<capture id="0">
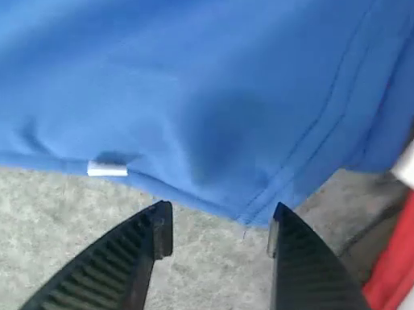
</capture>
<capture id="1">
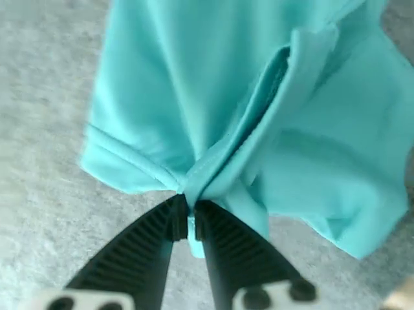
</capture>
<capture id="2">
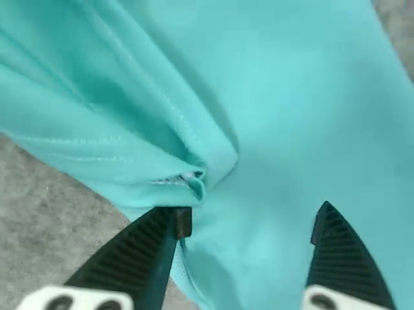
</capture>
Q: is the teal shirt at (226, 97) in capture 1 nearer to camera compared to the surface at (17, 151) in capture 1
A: Yes.
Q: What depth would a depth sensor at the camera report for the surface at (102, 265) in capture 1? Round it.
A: 0.09 meters.
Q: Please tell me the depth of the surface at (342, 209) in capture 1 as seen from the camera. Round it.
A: 0.16 meters.
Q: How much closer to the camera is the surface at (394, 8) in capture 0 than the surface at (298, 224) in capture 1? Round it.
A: 0.08 meters.
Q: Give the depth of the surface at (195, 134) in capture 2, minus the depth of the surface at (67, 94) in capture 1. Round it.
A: -0.09 meters.
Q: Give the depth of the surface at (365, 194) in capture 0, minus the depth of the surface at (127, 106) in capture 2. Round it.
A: 0.04 meters.
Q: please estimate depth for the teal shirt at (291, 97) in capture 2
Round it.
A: 0.11 meters.
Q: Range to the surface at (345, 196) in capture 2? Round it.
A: 0.13 meters.
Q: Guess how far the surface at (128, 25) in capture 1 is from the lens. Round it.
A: 0.18 meters.
